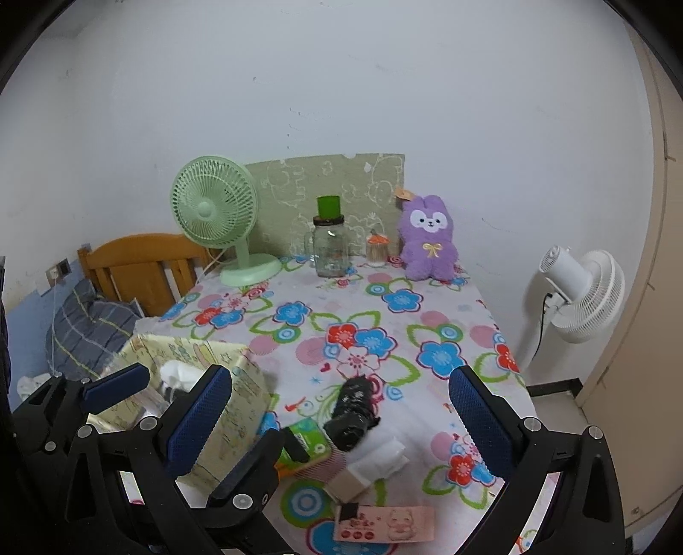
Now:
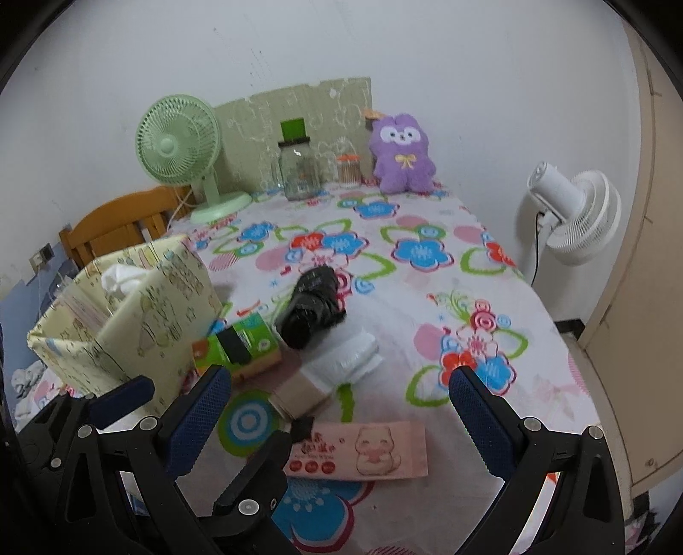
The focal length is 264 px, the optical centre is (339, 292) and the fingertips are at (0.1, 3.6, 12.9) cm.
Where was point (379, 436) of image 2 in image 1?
[403, 516]
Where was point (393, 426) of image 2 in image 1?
[413, 509]
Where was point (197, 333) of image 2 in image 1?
[255, 427]
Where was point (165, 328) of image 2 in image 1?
[236, 433]
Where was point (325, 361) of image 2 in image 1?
[366, 461]
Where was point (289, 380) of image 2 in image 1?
[338, 475]
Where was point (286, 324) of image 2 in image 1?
[339, 436]
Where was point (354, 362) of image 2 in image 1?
[387, 463]
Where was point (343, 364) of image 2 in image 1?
[379, 464]
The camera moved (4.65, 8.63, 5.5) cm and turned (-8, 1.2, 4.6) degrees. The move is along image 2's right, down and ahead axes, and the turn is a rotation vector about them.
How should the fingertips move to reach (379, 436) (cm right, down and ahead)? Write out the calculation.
Same point in image 1: (403, 516)
Lens distortion: too large to triangulate
Depth ≈ 14.7 cm
Right of the camera ≈ 2.5 cm
Down from the camera ≈ 9.1 cm
Offset = (right, down, depth) - fingertips = (2.5, 9.1, 14.7) - (0.1, 3.6, 12.9) = (2.4, 5.5, 1.8) cm
Between the fingers? no
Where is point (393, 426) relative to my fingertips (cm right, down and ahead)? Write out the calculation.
Same point in image 1: (413, 509)
Lens distortion: too large to triangulate
Depth ≈ 15.2 cm
Right of the camera ≈ 3.5 cm
Down from the camera ≈ 8.7 cm
Offset = (right, down, depth) - fingertips = (3.5, 8.7, 15.2) - (0.1, 3.6, 12.9) = (3.4, 5.1, 2.3) cm
Between the fingers? no
